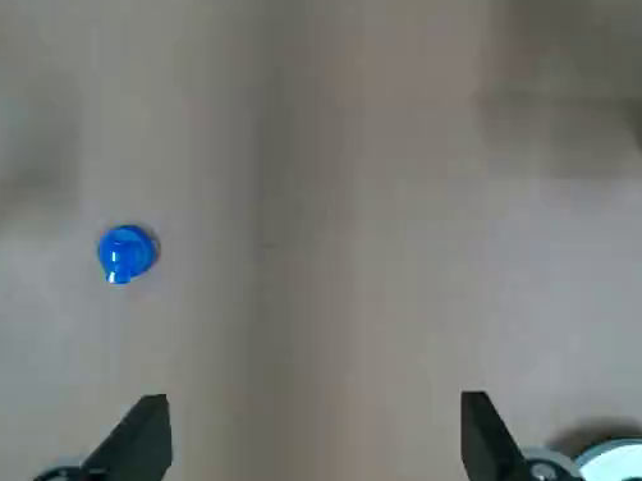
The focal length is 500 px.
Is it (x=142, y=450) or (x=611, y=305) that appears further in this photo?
(x=611, y=305)

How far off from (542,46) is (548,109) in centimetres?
7.4

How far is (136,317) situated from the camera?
63.5 centimetres

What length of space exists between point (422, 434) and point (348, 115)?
416mm

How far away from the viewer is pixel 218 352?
0.638 metres

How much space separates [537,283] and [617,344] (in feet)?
0.438

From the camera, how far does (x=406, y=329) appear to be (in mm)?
623

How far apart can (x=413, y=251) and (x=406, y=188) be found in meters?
0.078

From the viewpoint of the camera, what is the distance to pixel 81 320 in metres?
0.639

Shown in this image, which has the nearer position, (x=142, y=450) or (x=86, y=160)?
(x=142, y=450)

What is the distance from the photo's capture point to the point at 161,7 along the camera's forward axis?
578mm

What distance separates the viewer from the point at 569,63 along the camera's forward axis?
567mm

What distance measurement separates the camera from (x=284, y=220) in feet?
1.999

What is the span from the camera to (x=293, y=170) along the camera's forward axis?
0.600 meters

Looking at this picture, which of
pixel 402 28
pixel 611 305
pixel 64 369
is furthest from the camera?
pixel 64 369

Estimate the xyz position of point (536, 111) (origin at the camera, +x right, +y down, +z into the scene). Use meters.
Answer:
(0.260, -0.155, 0.577)

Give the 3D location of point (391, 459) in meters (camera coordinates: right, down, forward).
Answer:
(0.093, 0.286, 0.650)

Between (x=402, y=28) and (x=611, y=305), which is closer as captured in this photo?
(x=402, y=28)

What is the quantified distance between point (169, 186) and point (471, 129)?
1.219 ft

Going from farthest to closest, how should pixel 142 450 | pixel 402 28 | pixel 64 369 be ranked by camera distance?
pixel 64 369, pixel 402 28, pixel 142 450

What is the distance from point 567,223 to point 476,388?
0.238 meters

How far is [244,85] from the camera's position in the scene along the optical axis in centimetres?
58.7

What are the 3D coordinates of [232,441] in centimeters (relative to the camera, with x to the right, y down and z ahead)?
(-11.4, 26.0, 65.5)
